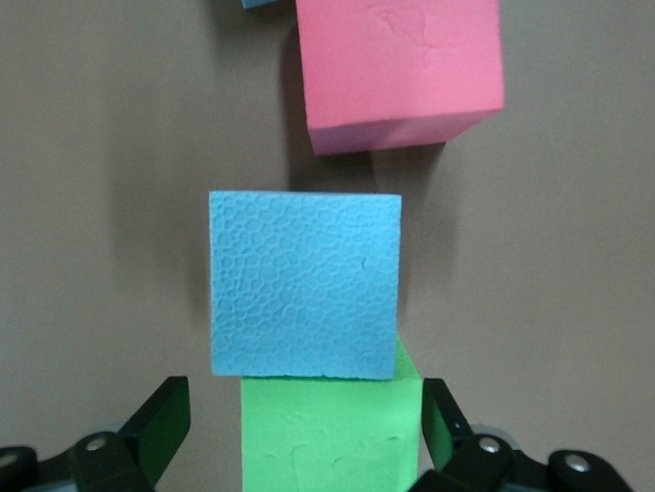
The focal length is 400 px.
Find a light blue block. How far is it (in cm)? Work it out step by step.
Location: (305, 261)
Edges: (211, 282), (397, 287)
Apparent size = sqrt((397 - 211)^2 + (287 - 282)^2) = 186 px
True size ≈ 5.8 cm
Distance from the camera = focal length * true size / apparent size = 400 * 5.8 / 186 = 12.5 cm
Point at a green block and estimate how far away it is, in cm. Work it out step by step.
Location: (317, 435)
Edges: (242, 416), (420, 416)
Apparent size = 420 - 242 = 178 px
True size ≈ 5.9 cm
Distance from the camera = focal length * true size / apparent size = 400 * 5.9 / 178 = 13.3 cm
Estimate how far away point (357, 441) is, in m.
0.133
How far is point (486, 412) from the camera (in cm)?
19.6
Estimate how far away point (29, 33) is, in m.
0.170
